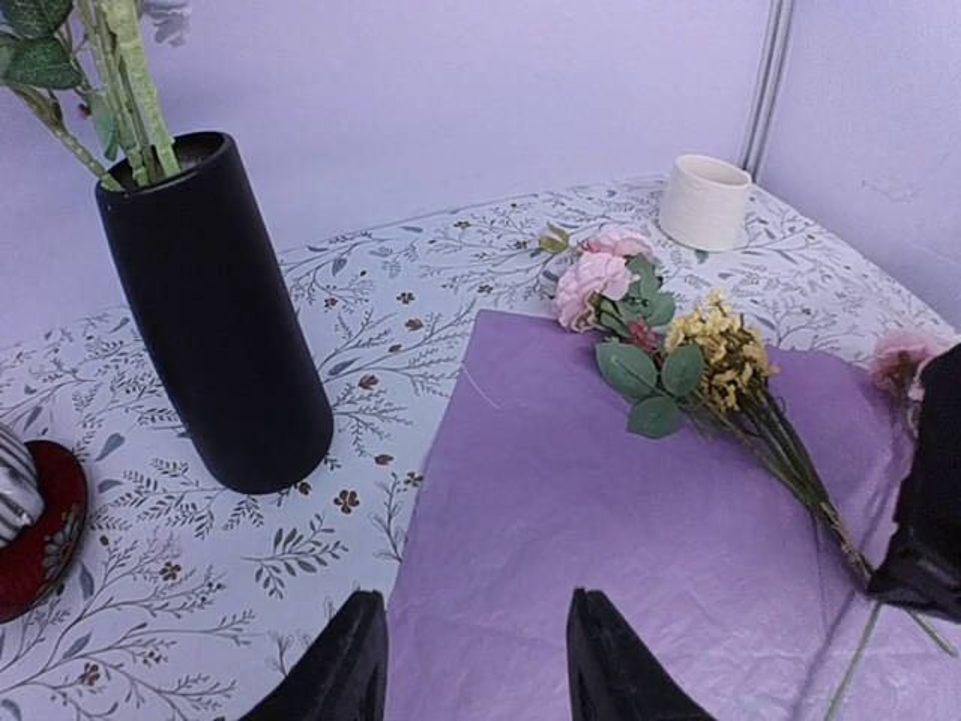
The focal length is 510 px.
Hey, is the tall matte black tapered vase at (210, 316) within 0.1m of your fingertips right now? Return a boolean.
false

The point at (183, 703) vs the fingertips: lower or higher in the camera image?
lower

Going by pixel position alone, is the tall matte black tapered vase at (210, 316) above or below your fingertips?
above

